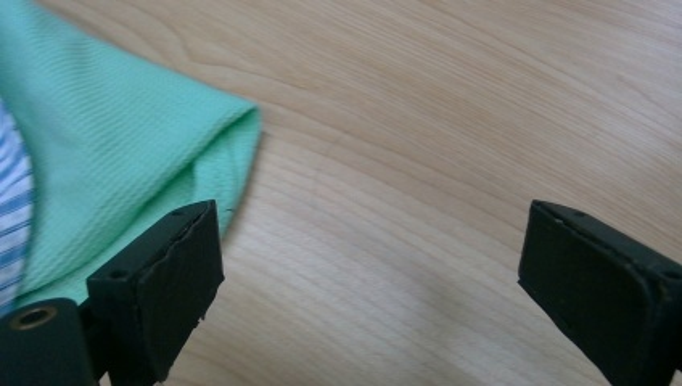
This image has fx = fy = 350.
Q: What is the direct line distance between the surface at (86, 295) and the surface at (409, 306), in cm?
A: 11.5
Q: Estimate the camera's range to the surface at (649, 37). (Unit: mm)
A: 189
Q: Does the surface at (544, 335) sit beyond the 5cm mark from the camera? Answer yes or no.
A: yes
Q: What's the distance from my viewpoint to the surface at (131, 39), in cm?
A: 17.6
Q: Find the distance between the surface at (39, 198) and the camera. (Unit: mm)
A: 125
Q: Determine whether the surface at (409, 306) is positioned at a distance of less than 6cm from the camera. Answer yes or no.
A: no
